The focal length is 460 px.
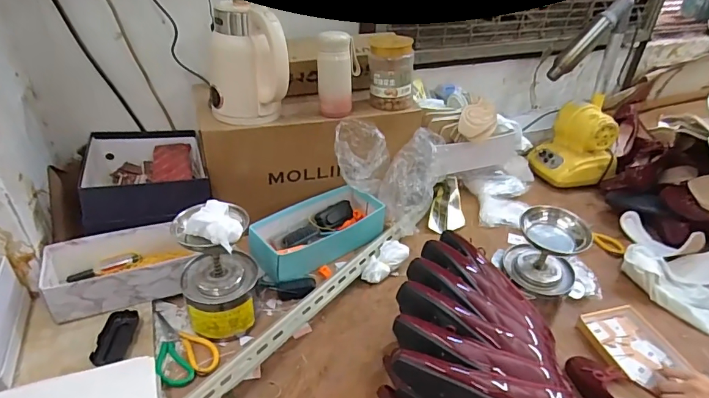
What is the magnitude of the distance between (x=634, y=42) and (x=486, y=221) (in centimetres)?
88.8

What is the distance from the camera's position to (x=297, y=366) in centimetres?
81.9

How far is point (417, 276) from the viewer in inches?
27.11

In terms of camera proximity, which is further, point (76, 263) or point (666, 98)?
point (666, 98)

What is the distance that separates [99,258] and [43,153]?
0.289 meters

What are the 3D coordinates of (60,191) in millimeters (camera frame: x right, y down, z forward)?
(-638, -15, 989)

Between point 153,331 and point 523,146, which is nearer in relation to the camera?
point 153,331

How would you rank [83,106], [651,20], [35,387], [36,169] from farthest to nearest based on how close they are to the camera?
[651,20]
[83,106]
[36,169]
[35,387]

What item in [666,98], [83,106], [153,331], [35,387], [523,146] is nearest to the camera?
[35,387]

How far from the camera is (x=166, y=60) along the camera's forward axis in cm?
106.3

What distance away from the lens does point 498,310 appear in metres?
0.634

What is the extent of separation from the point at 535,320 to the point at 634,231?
64.4cm

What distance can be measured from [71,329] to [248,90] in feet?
1.812

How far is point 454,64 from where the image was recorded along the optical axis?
1343mm

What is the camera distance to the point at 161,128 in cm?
115.0

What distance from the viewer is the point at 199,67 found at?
1.065m

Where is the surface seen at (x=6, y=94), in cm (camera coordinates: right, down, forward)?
(-63.2, -19.0, 82.7)

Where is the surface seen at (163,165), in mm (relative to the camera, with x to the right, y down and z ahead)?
(-451, -79, 1076)

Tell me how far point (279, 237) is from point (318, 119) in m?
0.279

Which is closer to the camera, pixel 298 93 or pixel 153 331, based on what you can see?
pixel 153 331

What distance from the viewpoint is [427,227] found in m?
1.141

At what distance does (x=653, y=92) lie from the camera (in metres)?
1.679

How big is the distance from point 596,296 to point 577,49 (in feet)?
2.202
